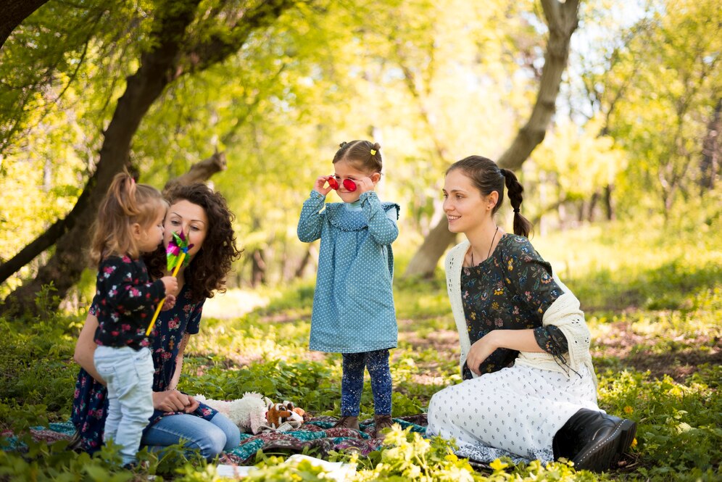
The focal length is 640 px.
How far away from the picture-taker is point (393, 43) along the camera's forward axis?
46.3ft

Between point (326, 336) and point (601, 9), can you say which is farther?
point (601, 9)

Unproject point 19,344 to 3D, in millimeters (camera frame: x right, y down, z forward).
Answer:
(-2446, 742, 4562)

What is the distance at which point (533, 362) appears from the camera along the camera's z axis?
3436mm

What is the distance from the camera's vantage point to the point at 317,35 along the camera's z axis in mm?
11125

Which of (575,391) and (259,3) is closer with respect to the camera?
(575,391)

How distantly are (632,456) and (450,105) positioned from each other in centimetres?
1246

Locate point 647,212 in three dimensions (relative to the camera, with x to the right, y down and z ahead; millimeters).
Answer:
(12255, -1239, 27250)

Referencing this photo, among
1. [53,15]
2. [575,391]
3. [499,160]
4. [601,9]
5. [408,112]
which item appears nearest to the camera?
[575,391]

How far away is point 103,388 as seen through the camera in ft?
9.57

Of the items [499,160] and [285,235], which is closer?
[499,160]

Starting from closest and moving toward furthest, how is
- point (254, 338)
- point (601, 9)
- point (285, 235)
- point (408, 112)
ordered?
point (254, 338)
point (408, 112)
point (601, 9)
point (285, 235)

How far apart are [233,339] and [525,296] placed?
11.1ft

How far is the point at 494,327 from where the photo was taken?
12.1 feet

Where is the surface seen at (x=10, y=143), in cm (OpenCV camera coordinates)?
(-272, -75, 494)

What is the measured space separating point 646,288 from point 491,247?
6.01 metres

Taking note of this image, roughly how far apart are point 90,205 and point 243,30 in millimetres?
2482

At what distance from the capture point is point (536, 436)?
3203mm

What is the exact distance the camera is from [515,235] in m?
3.64

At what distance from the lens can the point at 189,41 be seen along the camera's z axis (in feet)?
21.6

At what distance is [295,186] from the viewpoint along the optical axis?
1898 centimetres

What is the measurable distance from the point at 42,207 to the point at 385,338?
4.37m

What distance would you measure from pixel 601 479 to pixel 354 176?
2049mm
